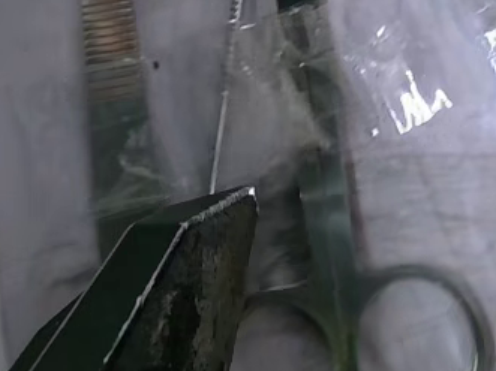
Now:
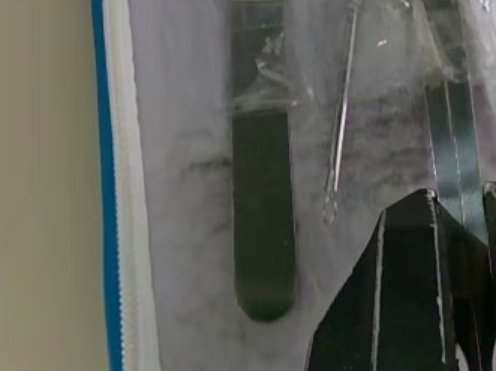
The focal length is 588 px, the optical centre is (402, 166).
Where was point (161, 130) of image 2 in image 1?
[21, 250]
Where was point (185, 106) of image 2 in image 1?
[46, 219]
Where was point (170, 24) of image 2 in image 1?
[23, 135]
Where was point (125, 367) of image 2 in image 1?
out of view
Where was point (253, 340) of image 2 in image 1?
out of view
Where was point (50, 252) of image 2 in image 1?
out of view
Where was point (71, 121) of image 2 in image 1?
out of view
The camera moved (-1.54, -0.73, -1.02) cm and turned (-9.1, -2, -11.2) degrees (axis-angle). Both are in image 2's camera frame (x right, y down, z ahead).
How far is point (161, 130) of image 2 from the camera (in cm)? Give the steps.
Match in image 1: (21, 250)
Lens distortion: too large to triangulate
Estimated depth ≈ 11.2 cm
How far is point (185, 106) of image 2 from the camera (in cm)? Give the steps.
Match in image 1: (46, 219)
Lens distortion: small
Corrected for the turn = (46, 219) rotated by (9.1, 2, 11.2) degrees = (76, 58)
Disparity in x = 76 - 185 = -109 px
Pixels from centre = 76 - 402 = -326 px
Depth = (focal length · move right - pixels from centre · move ahead) / disparity = (588 · (-1.54) - (-326) · (-1.02)) / (-109) = (-905.52 - 332.52) / (-109) = -1238.04 / (-109) = 11.4 cm
